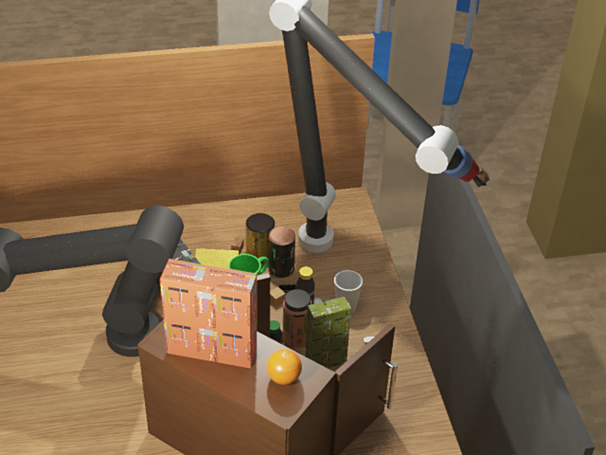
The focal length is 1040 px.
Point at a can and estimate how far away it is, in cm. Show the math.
Pixel: (258, 234)
Edge pixels: (260, 213), (260, 257)
Apparent size = 257 - 213 = 44 px
Real size ≈ 11.1 cm
Distance from the camera = focal length × real size / apparent size = 1040 × 11.1 / 44 = 262.4 cm
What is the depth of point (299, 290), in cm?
238.9
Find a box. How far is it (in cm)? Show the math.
Pixel: (209, 313)
Edge pixels: (163, 305), (257, 321)
Apparent size = √((257 - 163)² + (321 - 305)²) = 95 px
Real size ≈ 17.9 cm
Distance from the camera = focal length × real size / apparent size = 1040 × 17.9 / 95 = 196.0 cm
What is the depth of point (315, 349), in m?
2.33
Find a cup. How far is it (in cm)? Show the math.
Pixel: (348, 286)
Edge pixels: (335, 288), (359, 294)
Apparent size = √((359 - 335)² + (294 - 288)²) = 25 px
Real size ≈ 6.0 cm
Distance from the camera = focal length × real size / apparent size = 1040 × 6.0 / 25 = 249.6 cm
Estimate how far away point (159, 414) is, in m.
2.17
